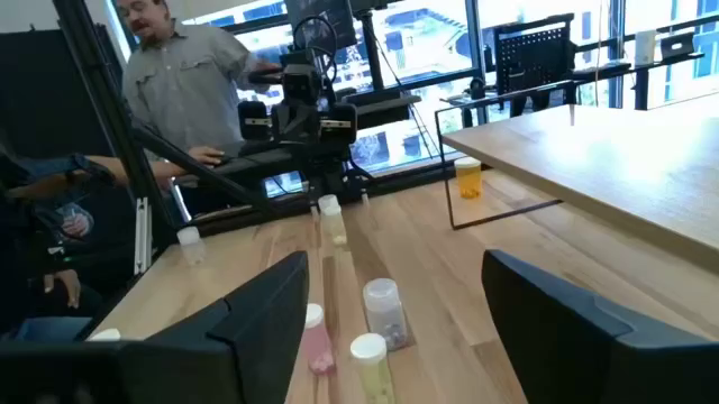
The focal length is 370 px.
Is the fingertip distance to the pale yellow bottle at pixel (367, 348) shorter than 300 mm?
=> Yes
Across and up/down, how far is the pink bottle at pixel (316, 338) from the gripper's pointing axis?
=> Shift 5.5 cm left and 16.4 cm down.
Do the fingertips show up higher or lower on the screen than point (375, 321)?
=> In the image, the fingertips appear higher than point (375, 321).
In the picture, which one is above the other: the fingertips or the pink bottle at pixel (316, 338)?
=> In the picture, the fingertips are above the pink bottle at pixel (316, 338).
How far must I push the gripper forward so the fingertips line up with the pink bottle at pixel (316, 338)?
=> Approx. 15.8 cm.
